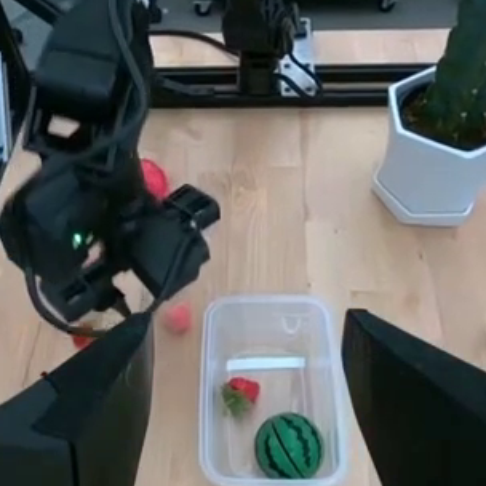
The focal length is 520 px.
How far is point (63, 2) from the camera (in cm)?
228.5
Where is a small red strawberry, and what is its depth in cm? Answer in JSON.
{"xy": [239, 390], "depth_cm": 50.9}
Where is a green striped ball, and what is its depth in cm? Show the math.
Pixel: (288, 440)
Opposite edges: (256, 446), (322, 446)
Apparent size = 322 - 256 = 66 px
Real size ≈ 5.8 cm
Distance = focal length · real size / apparent size = 520 · 5.8 / 66 = 45.7 cm
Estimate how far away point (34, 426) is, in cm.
6.1
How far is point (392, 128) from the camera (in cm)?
55.7
